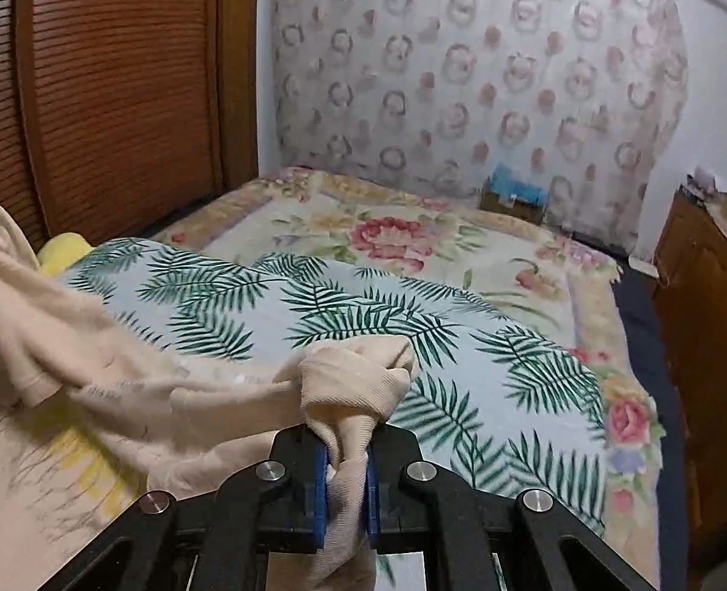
From the viewpoint of this shot, is point (433, 486) under 0.032m away?
Options: No | Yes
-> No
depth from camera for point (334, 190)
Options: 1.38m | 2.84m
-> 1.38m
Between point (587, 63) and point (324, 98), how far is it?
Options: 2.69m | 0.77m | 0.41m | 1.44m
-> 1.44m
What's the depth to point (399, 196)?
Options: 1.41m | 0.79m | 0.44m
-> 1.41m
Give the depth of point (529, 363) relative to the camera.
Options: 0.34m | 0.73m | 0.16m
-> 0.34m
Looking at this photo, is point (587, 63) farther from the camera than point (324, 98)?
Options: No | Yes
-> No
What's the depth of point (641, 319) in this frame?
Options: 0.91m | 1.96m | 0.43m
-> 0.91m
Not the pixel distance, the real one: how far is point (399, 196) from point (529, 363)?
Options: 1.15m | 1.96m
-> 1.15m
